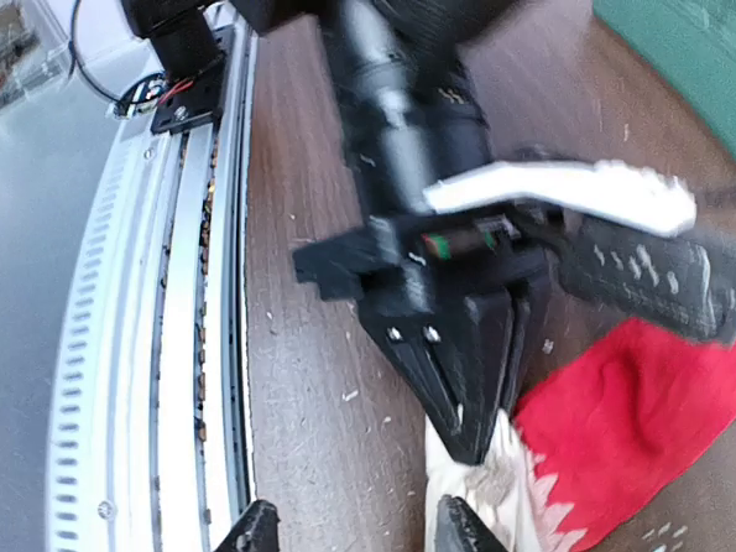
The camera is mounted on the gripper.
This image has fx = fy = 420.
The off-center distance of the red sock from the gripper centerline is one hundred twenty-five millimetres to the right.
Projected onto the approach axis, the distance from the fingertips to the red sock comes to sixty-one millimetres.
